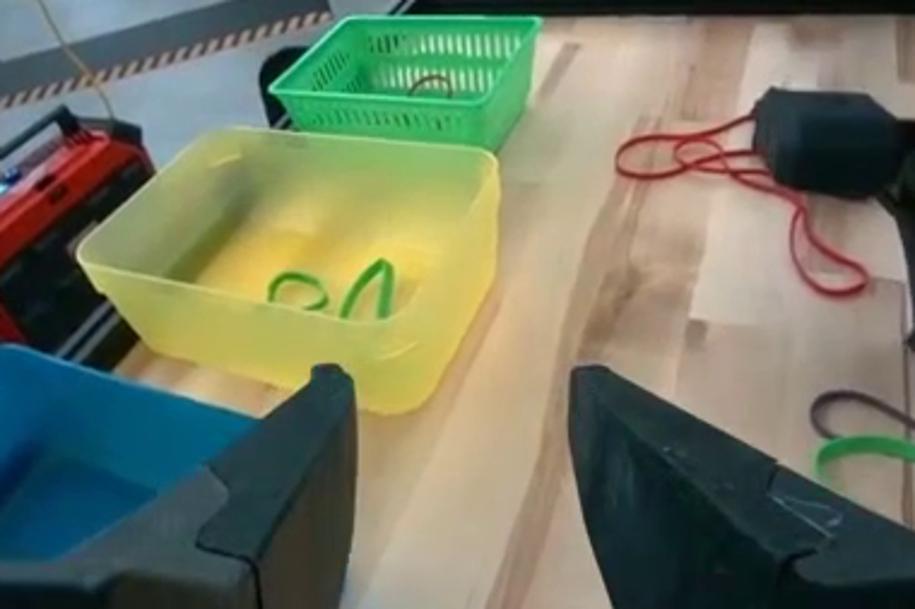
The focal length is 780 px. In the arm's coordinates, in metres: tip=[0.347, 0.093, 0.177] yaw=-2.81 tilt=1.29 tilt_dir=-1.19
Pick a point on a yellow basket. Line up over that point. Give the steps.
Yellow basket: at (273, 203)
Spot straight below the gripper: below the image
Error right in the image: about -0.112 m
Error up in the image: about 0.323 m
Image right, in the arm's axes = (cos(yaw), sin(yaw)) = (cos(-2.81), sin(-2.81)) = (-0.946, -0.326)
Image up, in the arm's axes = (-sin(yaw), cos(yaw)) = (0.326, -0.946)
Move = error right * image right + error up * image up = -0.112 * (-0.946, -0.326) + 0.323 * (0.326, -0.946) = (0.211, -0.269) m
New position = tip + move = (0.347, 0.093) + (0.211, -0.269) = (0.558, -0.176) m
Length of the move = sqrt(0.211^2 + (-0.269)^2) = 0.342 m
Lined up already (within 0.02 m)? 0.342 >= 0.02, so no
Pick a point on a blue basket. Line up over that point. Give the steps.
Blue basket: at (42, 446)
Spot straight below the gripper: below the image
Error right in the image: about -0.206 m
Error up in the image: about 0.162 m
Image right, in the arm's axes = (cos(yaw), sin(yaw)) = (cos(-2.81), sin(-2.81)) = (-0.946, -0.326)
Image up, in the arm's axes = (-sin(yaw), cos(yaw)) = (0.326, -0.946)
Move = error right * image right + error up * image up = -0.206 * (-0.946, -0.326) + 0.162 * (0.326, -0.946) = (0.248, -0.086) m
New position = tip + move = (0.347, 0.093) + (0.248, -0.086) = (0.595, 0.007) m
Length of the move = sqrt(0.248^2 + (-0.086)^2) = 0.262 m
Lined up already (within 0.02 m)? 0.262 >= 0.02, so no
